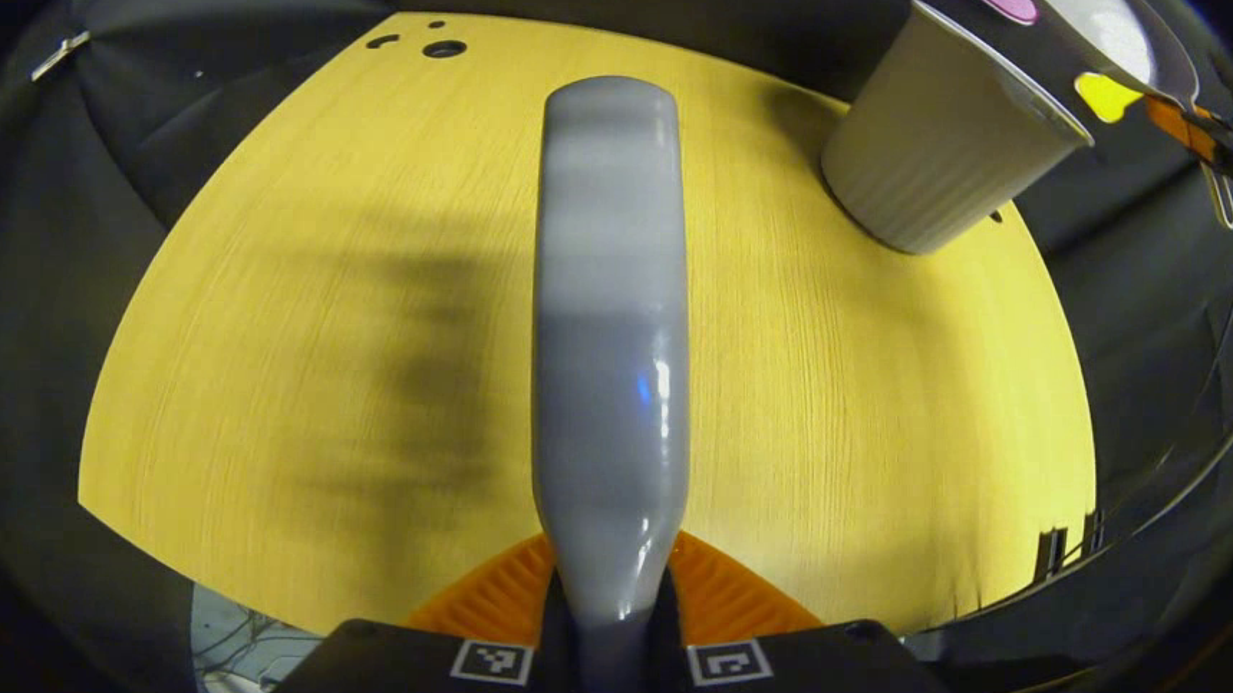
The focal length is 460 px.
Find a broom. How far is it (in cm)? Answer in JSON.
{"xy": [609, 327], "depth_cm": 10.4}
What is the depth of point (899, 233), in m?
0.35
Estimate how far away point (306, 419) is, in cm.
21.8
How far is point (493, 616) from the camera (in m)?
0.08
